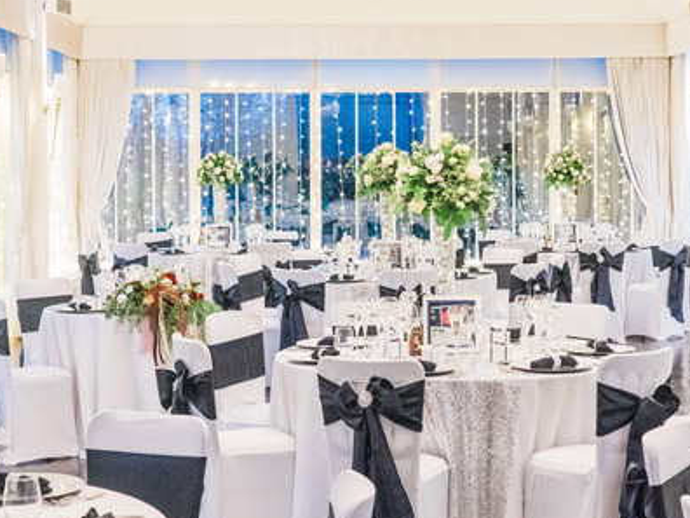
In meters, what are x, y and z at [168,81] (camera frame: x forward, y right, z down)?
(16.18, -2.17, -2.18)

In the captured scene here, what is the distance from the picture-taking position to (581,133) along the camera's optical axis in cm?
1655

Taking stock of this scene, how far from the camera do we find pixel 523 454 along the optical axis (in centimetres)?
555

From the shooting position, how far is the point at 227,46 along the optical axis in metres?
15.8

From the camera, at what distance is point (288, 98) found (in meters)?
16.4

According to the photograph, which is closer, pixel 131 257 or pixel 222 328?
pixel 222 328

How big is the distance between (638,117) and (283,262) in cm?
606

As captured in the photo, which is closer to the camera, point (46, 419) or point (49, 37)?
point (46, 419)

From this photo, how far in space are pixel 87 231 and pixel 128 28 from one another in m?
2.50

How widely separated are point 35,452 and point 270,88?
925cm

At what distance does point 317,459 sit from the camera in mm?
5662

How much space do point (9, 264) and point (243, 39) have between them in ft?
15.3

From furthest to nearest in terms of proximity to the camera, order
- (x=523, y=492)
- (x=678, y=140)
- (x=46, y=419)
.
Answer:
(x=678, y=140), (x=46, y=419), (x=523, y=492)

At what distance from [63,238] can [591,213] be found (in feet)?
21.2

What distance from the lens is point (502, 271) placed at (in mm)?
11311

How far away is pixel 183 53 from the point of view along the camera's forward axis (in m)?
15.8

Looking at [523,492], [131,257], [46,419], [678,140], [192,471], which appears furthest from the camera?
[678,140]

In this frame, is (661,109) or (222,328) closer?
(222,328)

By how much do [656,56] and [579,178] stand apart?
2.03 m

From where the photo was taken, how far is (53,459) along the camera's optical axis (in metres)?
7.72

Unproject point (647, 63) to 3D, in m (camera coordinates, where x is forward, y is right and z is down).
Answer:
(16.04, 3.62, -2.34)

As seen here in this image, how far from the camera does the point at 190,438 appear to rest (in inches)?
157

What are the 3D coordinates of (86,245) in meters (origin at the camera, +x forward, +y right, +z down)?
(15.32, -3.00, -0.16)
